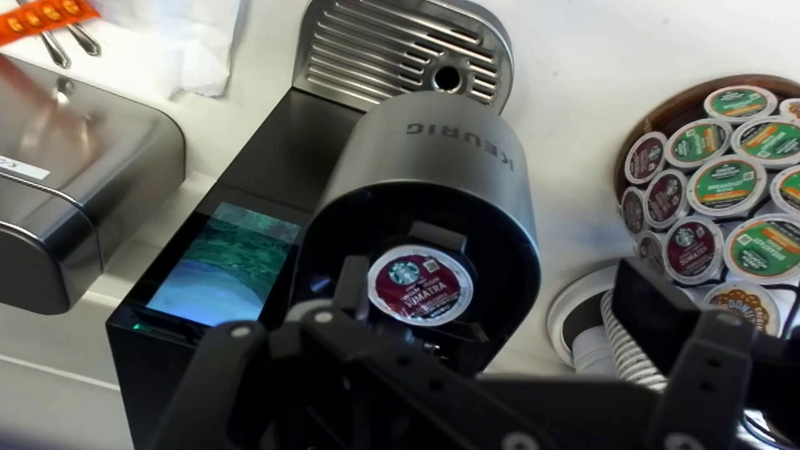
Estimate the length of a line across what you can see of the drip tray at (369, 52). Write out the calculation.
Actual span ≈ 19.5 cm
Edges: (296, 55), (512, 56)
Apparent span = sqrt((512 - 296)^2 + (56 - 55)^2) = 216 px
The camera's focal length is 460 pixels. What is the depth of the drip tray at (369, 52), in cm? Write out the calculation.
Depth = focal length * actual span / apparent span = 460 * 19.5 / 216 = 41.5 cm
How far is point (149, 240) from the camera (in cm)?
65.4
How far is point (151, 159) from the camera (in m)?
0.494
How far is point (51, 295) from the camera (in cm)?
41.3
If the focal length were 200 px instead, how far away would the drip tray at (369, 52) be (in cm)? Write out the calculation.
Depth = focal length * actual span / apparent span = 200 * 19.5 / 216 = 18.1 cm
